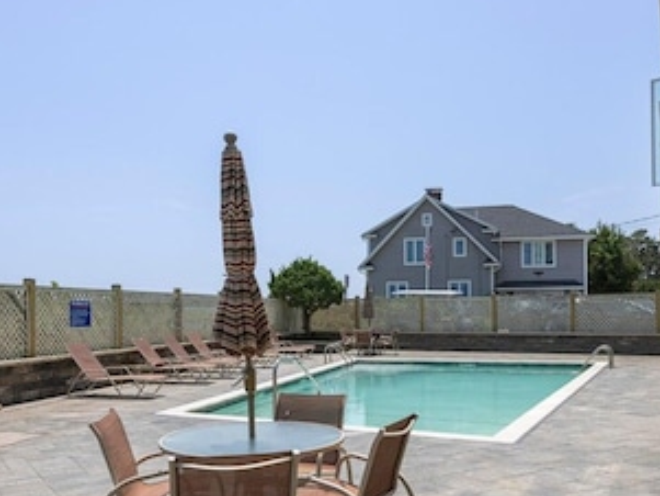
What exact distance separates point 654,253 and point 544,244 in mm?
27810

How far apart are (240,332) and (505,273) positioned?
32397mm

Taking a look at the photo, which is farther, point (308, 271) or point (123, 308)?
point (308, 271)

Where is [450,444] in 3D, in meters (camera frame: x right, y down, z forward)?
(1.27, 2.08, 7.09)

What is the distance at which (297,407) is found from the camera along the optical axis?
15.7 ft

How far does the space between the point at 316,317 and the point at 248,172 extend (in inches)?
826

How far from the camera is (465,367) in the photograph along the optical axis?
1764cm

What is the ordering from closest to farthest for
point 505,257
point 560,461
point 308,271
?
point 560,461 → point 308,271 → point 505,257

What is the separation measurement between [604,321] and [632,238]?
1565 inches

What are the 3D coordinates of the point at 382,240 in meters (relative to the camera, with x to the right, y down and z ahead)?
(2.75, -0.28, 36.20)

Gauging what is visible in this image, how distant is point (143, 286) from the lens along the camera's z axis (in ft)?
52.5

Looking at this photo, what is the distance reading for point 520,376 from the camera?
16053 millimetres

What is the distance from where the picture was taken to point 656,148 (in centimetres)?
1259

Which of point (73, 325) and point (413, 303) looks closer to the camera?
point (73, 325)

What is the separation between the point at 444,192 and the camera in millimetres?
37347

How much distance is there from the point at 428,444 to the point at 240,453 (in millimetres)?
4031

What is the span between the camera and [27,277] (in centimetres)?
1230

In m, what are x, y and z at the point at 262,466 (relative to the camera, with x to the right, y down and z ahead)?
(-0.29, 0.93, 2.84)

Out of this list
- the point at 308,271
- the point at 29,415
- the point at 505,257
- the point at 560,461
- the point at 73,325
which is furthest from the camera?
the point at 505,257

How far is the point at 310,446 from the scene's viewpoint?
3.67 m

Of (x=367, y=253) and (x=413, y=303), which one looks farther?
(x=367, y=253)

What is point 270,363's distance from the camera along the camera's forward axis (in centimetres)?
1639

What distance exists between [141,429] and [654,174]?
1056cm
